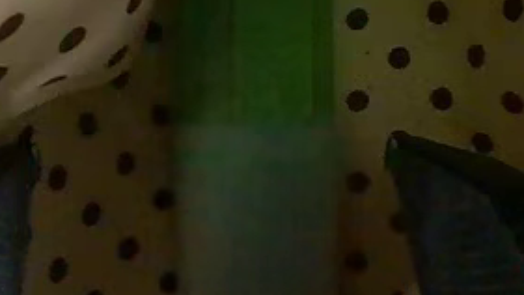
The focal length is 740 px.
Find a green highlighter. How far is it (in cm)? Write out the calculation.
Position in the image: (247, 163)
Edge pixels: (179, 222), (336, 217)
Size in the image = √((336 − 179)² + (222 − 217)²) = 157 px
Physical size ≈ 2.5 cm
Distance from the camera = focal length × physical size / size in the image = 740 × 2.5 / 157 = 11.8 cm
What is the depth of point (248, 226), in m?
0.116
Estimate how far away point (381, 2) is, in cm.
12.2
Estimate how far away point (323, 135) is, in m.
0.118
